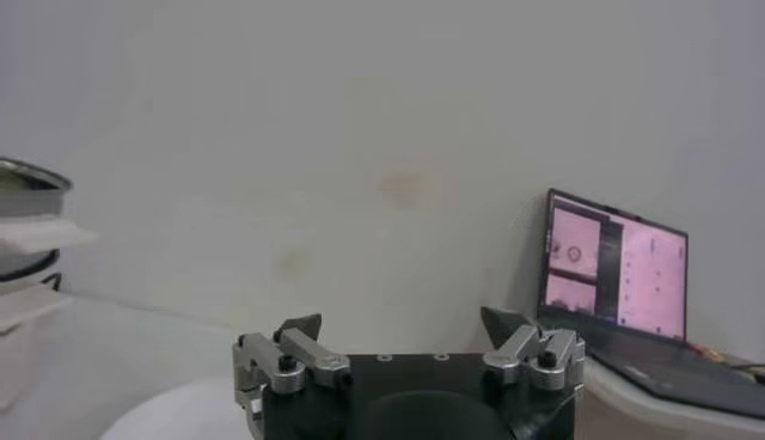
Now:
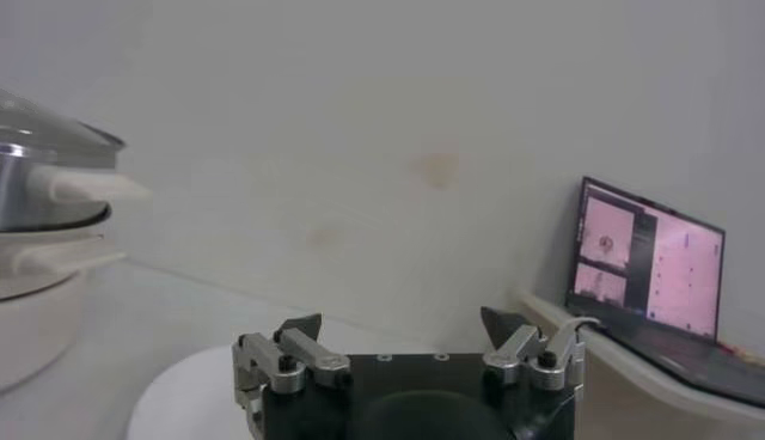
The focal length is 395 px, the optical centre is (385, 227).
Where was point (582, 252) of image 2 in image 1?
[551, 263]
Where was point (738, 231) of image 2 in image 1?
[699, 233]
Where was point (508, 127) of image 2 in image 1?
[472, 143]
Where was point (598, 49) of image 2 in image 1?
[555, 64]
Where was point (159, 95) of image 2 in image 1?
[115, 126]
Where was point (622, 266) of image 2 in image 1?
[591, 274]
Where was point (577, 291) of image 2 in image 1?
[549, 302]
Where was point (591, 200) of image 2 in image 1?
[557, 211]
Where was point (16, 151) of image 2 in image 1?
out of view
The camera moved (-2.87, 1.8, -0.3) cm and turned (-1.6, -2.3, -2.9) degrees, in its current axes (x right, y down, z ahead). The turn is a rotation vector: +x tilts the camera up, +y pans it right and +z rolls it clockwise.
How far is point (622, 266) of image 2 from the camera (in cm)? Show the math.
In image 1: (591, 274)
Lens distortion: small
With the camera's turn undone = (591, 274) rotated by (1.6, 2.3, 2.9) degrees = (608, 275)
Parallax in x = 608 − 622 = -14 px
Pixels from centre = 608 − 385 = 223 px
Depth = (focal length × move right − pixels from centre × move ahead) / parallax = (395 × (-2.87) − 223 × (-0.3)) / (-14) = (-1133.65 − (-66.9)) / (-14) = -1066.75 / (-14) = 76.2 cm
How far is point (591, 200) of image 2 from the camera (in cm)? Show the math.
In image 1: (557, 211)
Lens distortion: small
With the camera's turn undone = (557, 211) rotated by (1.6, 2.3, 2.9) degrees = (577, 209)
Parallax in x = 577 − 591 = -14 px
Pixels from centre = 577 − 385 = 192 px
Depth = (focal length × move right − pixels from centre × move ahead) / parallax = (395 × (-2.87) − 192 × (-0.3)) / (-14) = (-1133.65 − (-57.6)) / (-14) = -1076.05 / (-14) = 76.9 cm
